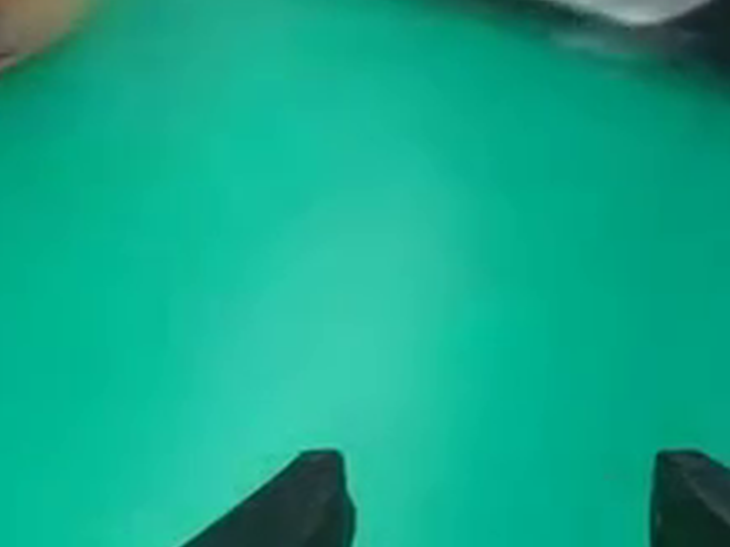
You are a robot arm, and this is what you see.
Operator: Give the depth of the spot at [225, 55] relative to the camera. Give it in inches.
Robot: 13.7 in
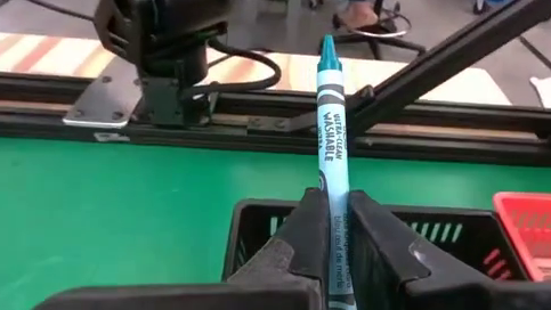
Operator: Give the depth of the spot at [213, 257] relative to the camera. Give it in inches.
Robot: 9.9 in
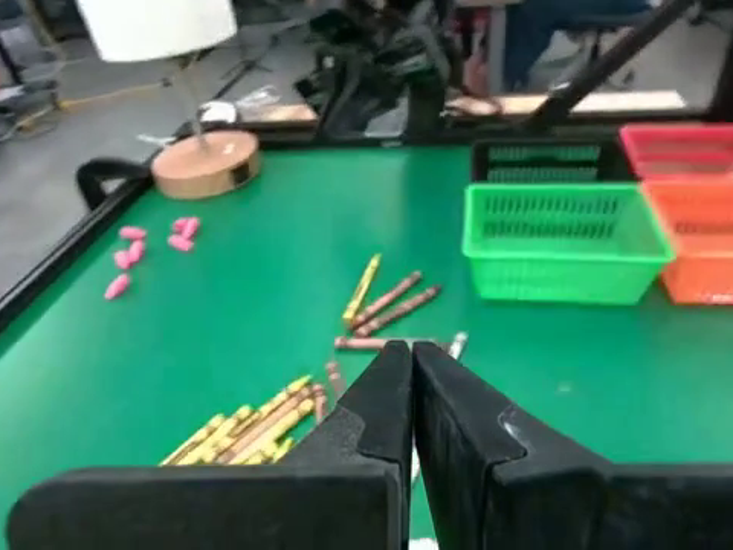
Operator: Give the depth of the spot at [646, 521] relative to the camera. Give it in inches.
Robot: 1.4 in
